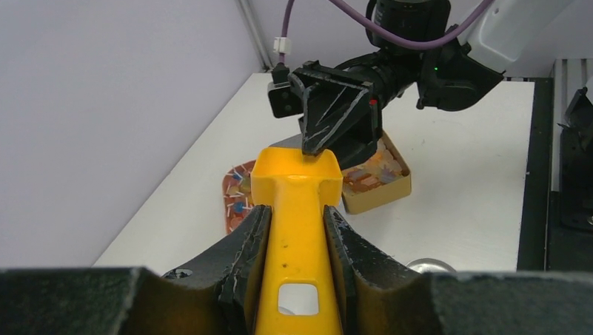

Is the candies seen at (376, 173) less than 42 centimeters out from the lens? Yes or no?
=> No.
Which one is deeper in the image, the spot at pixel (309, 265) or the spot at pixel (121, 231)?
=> The spot at pixel (121, 231).
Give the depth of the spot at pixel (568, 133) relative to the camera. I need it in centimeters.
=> 51.3 centimeters.
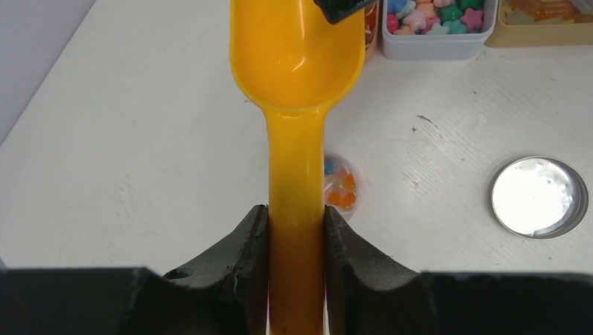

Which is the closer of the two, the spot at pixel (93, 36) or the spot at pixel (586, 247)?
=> The spot at pixel (586, 247).
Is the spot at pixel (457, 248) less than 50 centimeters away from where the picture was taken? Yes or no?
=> Yes.
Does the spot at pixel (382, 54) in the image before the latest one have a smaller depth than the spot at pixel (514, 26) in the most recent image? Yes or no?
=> No.
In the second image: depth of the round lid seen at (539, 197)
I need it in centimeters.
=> 32.2 centimeters.
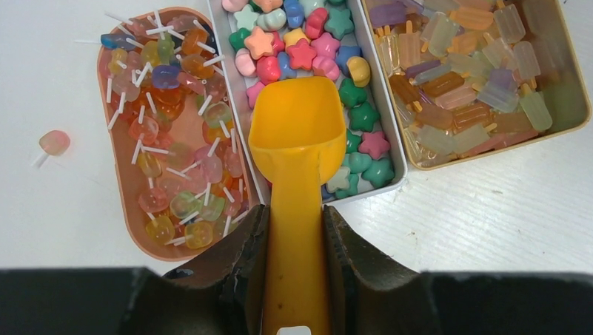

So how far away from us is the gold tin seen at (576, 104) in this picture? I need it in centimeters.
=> 20.3 centimeters.
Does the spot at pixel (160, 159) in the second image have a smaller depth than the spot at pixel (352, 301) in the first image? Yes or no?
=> No.
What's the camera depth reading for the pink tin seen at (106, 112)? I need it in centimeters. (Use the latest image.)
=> 24.8 centimeters.
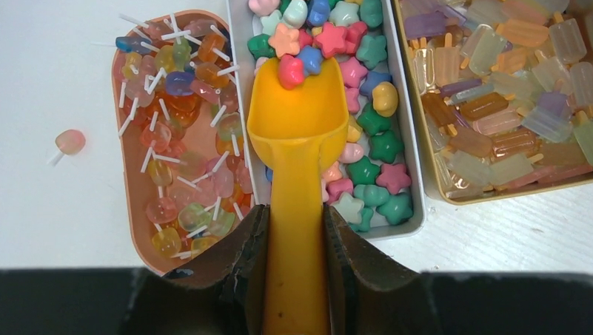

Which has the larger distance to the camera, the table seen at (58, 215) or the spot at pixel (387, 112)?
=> The table seen at (58, 215).
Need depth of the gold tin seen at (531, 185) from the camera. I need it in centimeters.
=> 20.3 centimeters.
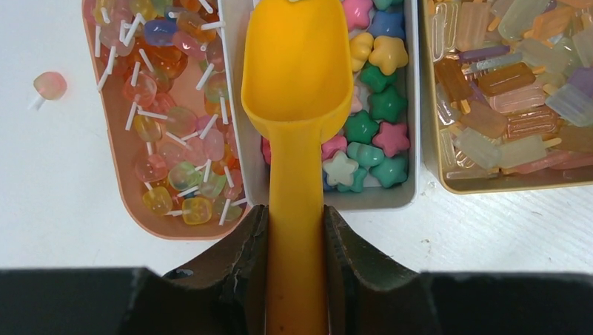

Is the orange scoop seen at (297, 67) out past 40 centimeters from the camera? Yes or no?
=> No.
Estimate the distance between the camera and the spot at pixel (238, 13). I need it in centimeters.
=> 19.2 centimeters.
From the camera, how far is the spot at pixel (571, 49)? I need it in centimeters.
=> 17.6 centimeters.
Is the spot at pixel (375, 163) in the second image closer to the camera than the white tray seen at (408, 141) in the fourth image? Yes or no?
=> No.
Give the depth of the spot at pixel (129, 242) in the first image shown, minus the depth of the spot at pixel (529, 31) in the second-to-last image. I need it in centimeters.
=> 44.6 centimeters.
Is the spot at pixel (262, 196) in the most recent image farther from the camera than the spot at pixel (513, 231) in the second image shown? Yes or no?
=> No.
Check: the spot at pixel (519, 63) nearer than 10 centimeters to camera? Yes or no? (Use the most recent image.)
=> No.
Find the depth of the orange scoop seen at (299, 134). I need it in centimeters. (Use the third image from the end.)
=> 19.0 centimeters.
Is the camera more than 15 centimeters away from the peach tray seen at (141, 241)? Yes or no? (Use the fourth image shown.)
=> Yes.
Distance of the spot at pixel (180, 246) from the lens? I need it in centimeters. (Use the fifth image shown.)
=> 28.1 centimeters.
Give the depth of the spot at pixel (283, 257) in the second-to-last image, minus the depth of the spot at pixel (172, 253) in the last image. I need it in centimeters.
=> -17.0 centimeters.
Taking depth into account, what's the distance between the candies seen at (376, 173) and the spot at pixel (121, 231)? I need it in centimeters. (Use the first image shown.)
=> 54.3 centimeters.
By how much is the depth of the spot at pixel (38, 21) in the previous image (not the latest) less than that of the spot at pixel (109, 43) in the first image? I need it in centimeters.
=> 28.4 centimeters.
